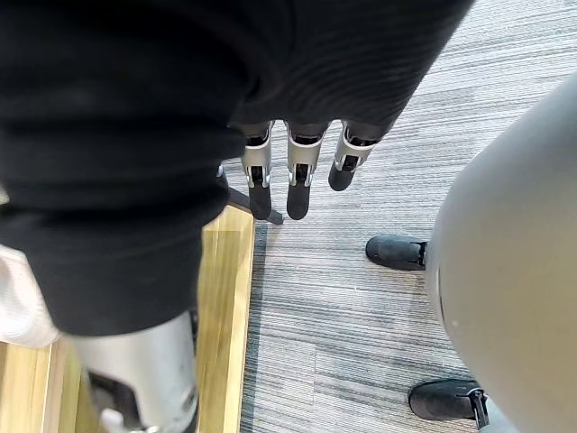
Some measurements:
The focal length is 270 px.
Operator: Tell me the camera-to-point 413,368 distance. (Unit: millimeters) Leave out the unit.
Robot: 499
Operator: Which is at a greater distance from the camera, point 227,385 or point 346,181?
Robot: point 227,385
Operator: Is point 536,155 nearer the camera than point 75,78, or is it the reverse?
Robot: point 75,78
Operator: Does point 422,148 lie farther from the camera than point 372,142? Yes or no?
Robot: yes
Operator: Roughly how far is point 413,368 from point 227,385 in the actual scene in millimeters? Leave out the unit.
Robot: 354
